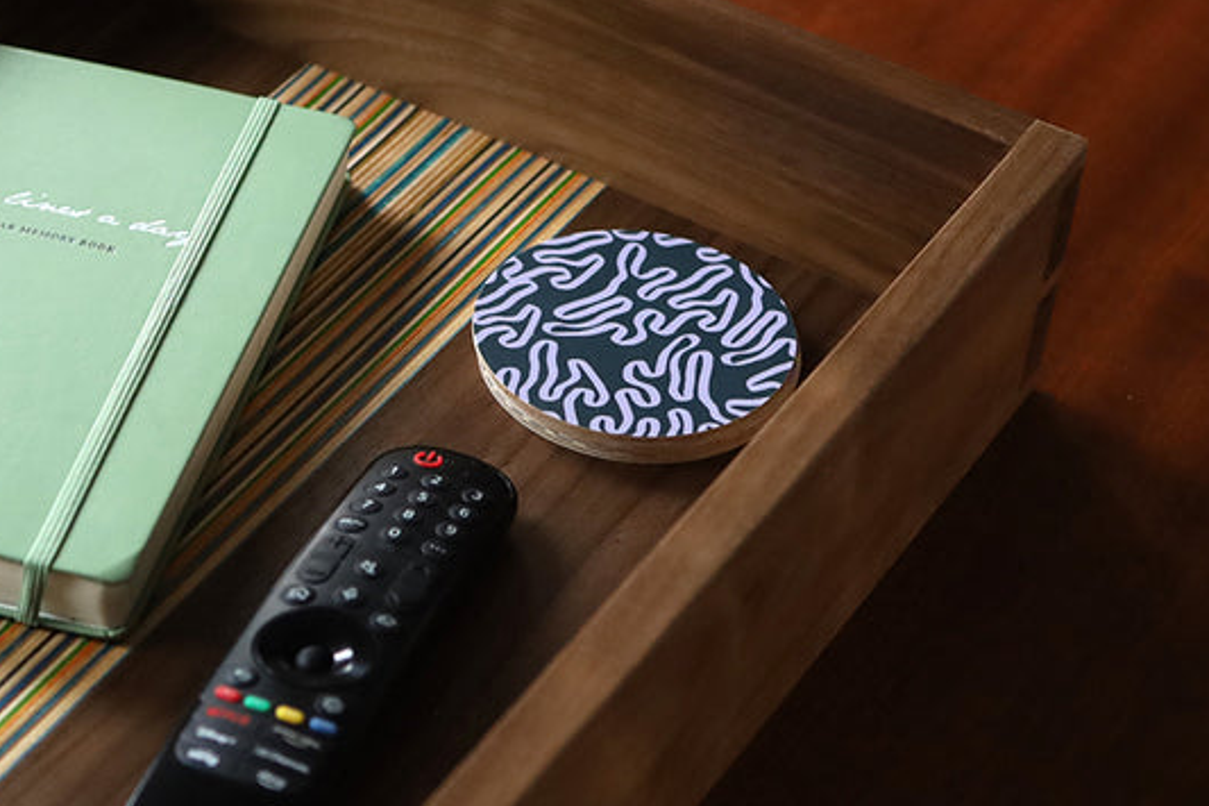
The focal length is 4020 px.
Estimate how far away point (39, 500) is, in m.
1.124
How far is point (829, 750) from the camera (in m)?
1.112
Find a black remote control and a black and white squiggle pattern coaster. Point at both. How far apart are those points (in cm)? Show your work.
Black remote control: at (305, 686), depth ≈ 106.8 cm
Black and white squiggle pattern coaster: at (633, 346), depth ≈ 118.8 cm
Gap in the image plane ≈ 13.6 cm
Depth gap = 118.8 - 106.8 = 12.0 cm
Straight-line distance = √(gap in the image plane² + depth gap²) = √(13.6² + 12.0²) = 18.1 cm
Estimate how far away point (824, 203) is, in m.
1.207
